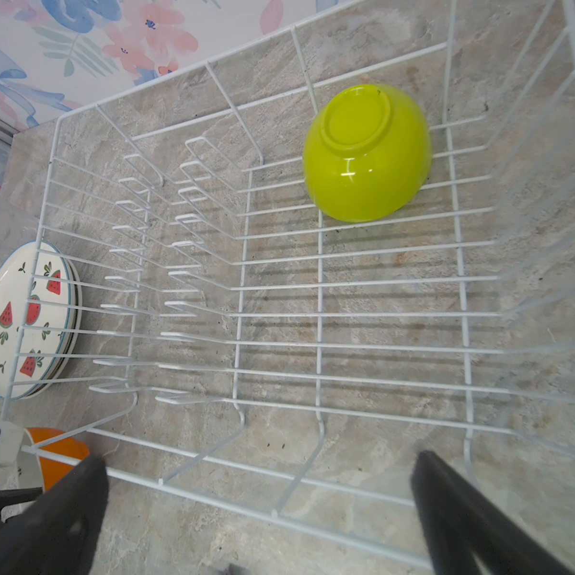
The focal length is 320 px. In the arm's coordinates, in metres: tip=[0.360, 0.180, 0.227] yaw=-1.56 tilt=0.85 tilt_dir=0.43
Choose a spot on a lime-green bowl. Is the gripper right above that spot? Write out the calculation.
Lime-green bowl: at (366, 144)
Going straight down, the gripper lands at: (358, 417)
Offset right in the picture ≈ 0.034 m
Offset up in the picture ≈ 0.185 m
Picture right, in the arm's axes = (cos(yaw), sin(yaw)) = (cos(-1.56), sin(-1.56)) = (0.011, -1.000)
Picture up, in the arm's axes = (-sin(yaw), cos(yaw)) = (1.000, 0.011)
Move = offset right · picture right + offset up · picture up = 0.034 · (0.011, -1.000) + 0.185 · (1.000, 0.011) = (0.185, -0.032) m
New position = tip + move = (0.360, 0.180) + (0.185, -0.032) = (0.545, 0.148) m
Length of the move = √(0.185² + (-0.032)²) = 0.188 m
Lined up (within 0.02 m)? 0.188 ≥ 0.02, so no
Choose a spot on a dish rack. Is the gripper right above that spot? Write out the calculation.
Dish rack: at (436, 328)
Going straight down, the gripper lands at: (358, 417)
Offset right in the picture ≈ 0.069 m
Offset up in the picture ≈ 0.066 m
Picture right, in the arm's axes = (cos(yaw), sin(yaw)) = (cos(-1.56), sin(-1.56)) = (0.011, -1.000)
Picture up, in the arm's axes = (-sin(yaw), cos(yaw)) = (1.000, 0.011)
Move = offset right · picture right + offset up · picture up = 0.069 · (0.011, -1.000) + 0.066 · (1.000, 0.011) = (0.067, -0.068) m
New position = tip + move = (0.360, 0.180) + (0.067, -0.068) = (0.427, 0.112) m
Length of the move = √(0.067² + (-0.068)²) = 0.095 m
Lined up (within 0.02 m)? 0.095 ≥ 0.02, so no
